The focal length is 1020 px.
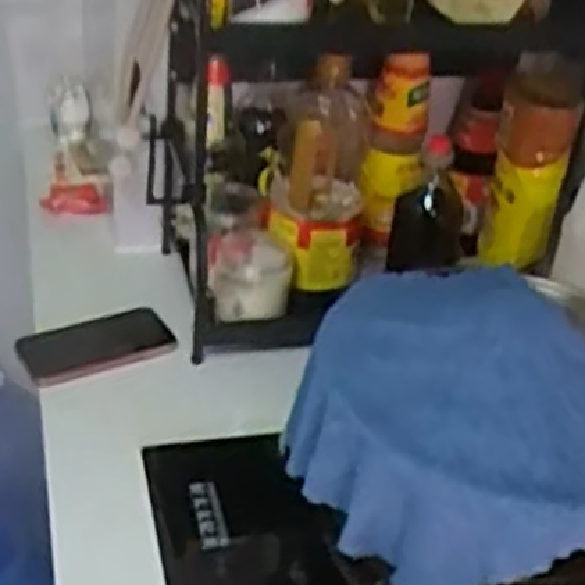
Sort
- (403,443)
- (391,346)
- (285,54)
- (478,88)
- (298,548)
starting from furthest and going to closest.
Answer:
(298,548), (478,88), (285,54), (391,346), (403,443)

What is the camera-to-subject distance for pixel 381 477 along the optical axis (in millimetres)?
636

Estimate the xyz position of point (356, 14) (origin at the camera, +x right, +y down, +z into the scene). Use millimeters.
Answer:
(59, -257, 933)

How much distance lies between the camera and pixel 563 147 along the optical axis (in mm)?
990

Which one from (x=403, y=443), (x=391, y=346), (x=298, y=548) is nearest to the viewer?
(x=403, y=443)

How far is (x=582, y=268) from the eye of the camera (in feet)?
3.22

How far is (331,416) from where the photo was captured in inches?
26.01

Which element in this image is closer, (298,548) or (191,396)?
(191,396)

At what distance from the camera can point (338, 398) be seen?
0.66 metres

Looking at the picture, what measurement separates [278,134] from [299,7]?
0.520ft

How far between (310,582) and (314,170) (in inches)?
20.27

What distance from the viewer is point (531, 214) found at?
103.4 centimetres

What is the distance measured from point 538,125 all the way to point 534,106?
0.062 ft

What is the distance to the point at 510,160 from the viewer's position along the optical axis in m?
1.01

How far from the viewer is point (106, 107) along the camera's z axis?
138.5 cm

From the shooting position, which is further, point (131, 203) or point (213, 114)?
point (131, 203)

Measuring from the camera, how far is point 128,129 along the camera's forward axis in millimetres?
992

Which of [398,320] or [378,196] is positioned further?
[378,196]

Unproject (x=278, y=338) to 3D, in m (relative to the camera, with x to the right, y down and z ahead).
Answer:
(-0.014, 0.046, 1.023)

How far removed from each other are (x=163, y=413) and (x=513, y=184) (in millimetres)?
421

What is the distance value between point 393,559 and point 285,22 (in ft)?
1.64

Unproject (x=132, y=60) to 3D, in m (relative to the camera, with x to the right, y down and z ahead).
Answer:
(-0.170, -0.247, 1.063)

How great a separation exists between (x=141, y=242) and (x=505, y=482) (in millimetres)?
653
